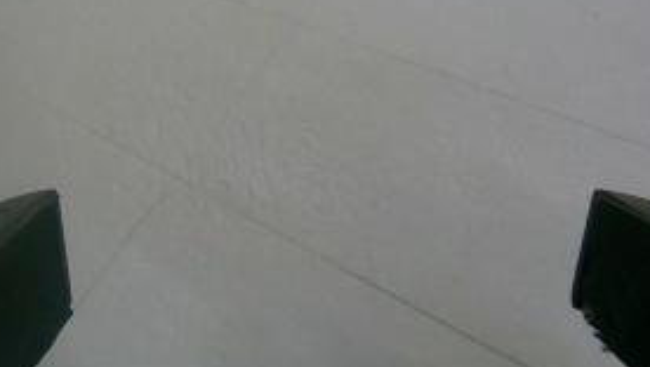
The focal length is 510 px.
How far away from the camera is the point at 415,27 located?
9.06 inches

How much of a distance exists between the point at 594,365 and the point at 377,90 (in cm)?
12.2

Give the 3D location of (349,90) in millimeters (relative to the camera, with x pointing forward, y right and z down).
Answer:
(216, 10, -39)

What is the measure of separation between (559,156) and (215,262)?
0.432 ft

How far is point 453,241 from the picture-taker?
184mm

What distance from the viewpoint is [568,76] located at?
0.21 metres

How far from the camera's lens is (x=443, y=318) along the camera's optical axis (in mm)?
172

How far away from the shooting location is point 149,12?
24.7cm

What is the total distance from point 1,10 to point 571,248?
0.29 metres

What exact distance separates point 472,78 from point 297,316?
11.9cm

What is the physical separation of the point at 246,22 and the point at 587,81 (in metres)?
0.15

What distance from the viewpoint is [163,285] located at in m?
0.18

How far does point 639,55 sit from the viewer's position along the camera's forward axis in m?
0.21

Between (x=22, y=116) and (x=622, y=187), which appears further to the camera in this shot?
(x=22, y=116)

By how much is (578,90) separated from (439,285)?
9.8 cm

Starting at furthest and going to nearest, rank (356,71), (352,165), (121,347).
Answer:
(356,71), (352,165), (121,347)

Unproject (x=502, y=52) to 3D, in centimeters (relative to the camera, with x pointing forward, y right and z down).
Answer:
(22.0, 7.3, -5.5)

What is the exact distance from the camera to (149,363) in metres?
0.17

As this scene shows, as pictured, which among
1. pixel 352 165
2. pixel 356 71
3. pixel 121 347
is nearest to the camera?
pixel 121 347

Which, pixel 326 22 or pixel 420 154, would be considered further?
pixel 326 22

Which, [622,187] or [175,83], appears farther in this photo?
[175,83]

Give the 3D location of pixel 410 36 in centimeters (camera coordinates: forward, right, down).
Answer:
(22.8, 3.7, -6.4)

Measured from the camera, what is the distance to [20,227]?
0.228 ft
